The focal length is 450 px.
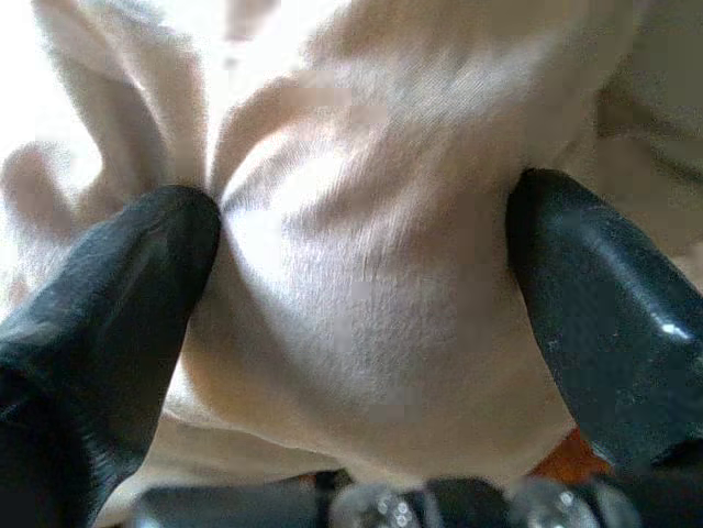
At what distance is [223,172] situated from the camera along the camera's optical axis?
0.083 meters

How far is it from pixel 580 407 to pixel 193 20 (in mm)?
92

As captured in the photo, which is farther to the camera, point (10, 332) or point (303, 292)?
point (303, 292)

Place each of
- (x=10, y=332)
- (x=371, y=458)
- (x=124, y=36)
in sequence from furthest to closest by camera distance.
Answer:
(x=371, y=458), (x=124, y=36), (x=10, y=332)

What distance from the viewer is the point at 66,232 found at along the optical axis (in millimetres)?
87

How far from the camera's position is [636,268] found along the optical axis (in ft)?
0.199

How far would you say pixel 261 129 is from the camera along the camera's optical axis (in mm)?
76

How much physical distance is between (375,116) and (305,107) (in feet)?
0.040

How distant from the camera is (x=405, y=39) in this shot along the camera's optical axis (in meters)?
0.064

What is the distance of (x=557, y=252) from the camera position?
0.073m

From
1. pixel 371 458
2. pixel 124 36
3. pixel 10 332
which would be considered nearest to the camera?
pixel 10 332

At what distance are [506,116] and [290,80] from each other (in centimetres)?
3.6

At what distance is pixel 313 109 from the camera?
71mm

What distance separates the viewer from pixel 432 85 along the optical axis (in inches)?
2.61

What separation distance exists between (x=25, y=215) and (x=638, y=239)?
0.107 m

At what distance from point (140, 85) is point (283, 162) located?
0.031 metres

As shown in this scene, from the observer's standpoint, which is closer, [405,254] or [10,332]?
[10,332]

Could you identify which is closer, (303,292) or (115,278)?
(115,278)

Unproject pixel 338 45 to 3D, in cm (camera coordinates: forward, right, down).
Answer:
(6.5, -0.2, -3.2)

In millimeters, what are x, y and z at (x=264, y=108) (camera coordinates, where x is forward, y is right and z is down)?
(74, -15, -26)

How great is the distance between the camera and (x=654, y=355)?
5.7 centimetres

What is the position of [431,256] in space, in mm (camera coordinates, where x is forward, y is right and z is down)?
(77, 14, 0)

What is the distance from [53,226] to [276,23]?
59 mm
